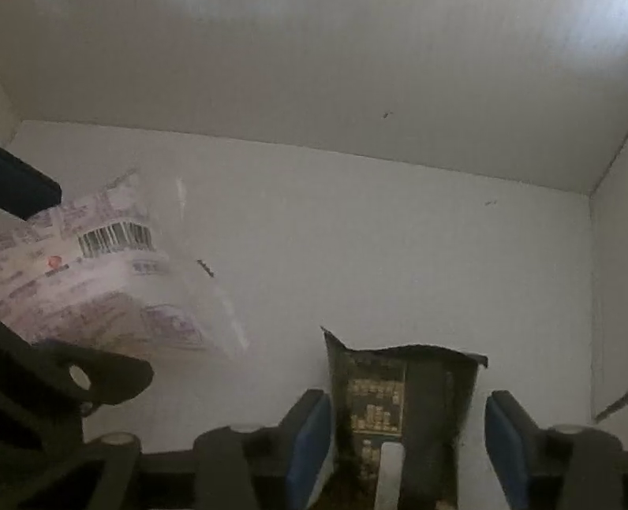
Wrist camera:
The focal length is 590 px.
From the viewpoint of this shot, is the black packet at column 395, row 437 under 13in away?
Yes.
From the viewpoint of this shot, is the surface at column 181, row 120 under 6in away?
No.
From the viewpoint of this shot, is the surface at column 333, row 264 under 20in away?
Yes.
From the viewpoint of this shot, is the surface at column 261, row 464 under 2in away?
No.
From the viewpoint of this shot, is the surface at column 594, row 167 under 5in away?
No.
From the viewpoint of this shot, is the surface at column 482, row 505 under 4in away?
No.
